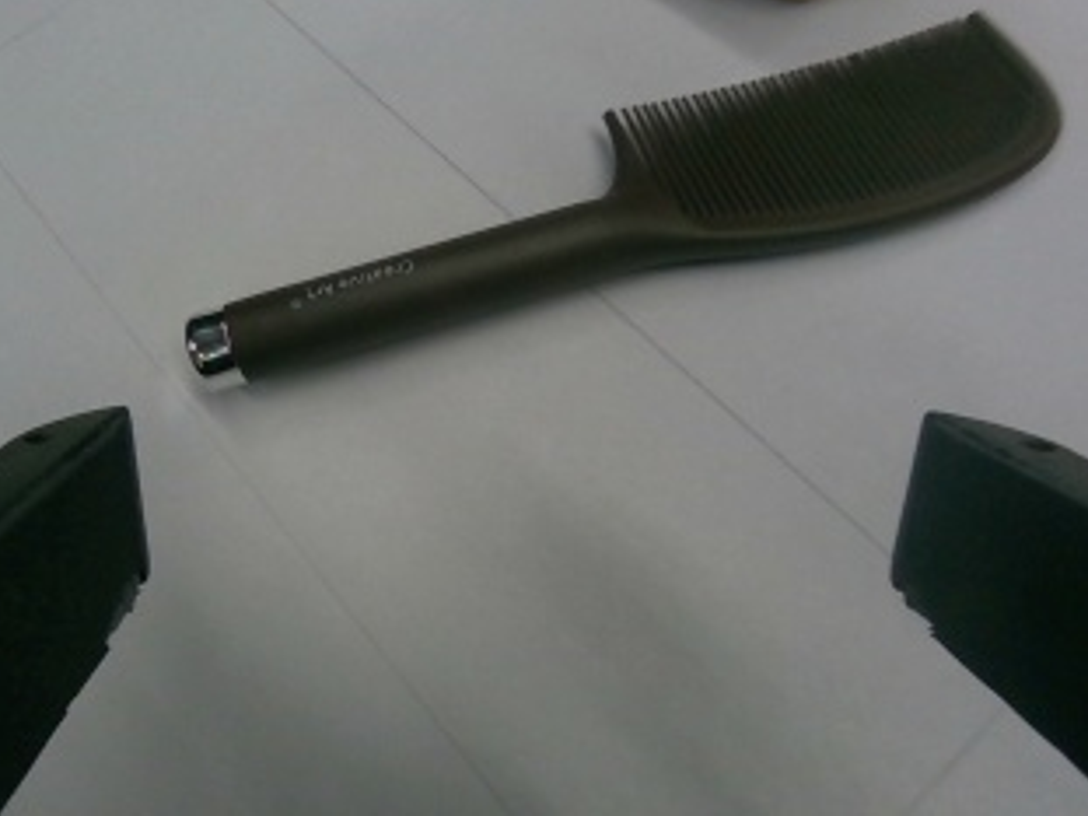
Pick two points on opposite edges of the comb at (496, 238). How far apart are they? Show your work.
Real size ≈ 21.5 cm
Endpoints: (188, 322), (1046, 90)
Apparent size = √((1046 - 188)² + (322 - 90)²) = 889 px
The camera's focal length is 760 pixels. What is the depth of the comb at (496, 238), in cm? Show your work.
Distance from the camera = focal length · real size / apparent size = 760 · 21.5 / 889 = 18.4 cm
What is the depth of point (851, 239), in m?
0.183
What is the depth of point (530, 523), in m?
0.167
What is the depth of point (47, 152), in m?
0.218
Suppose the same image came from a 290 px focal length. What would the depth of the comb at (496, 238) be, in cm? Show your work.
Distance from the camera = focal length · real size / apparent size = 290 · 21.5 / 889 = 7.0 cm
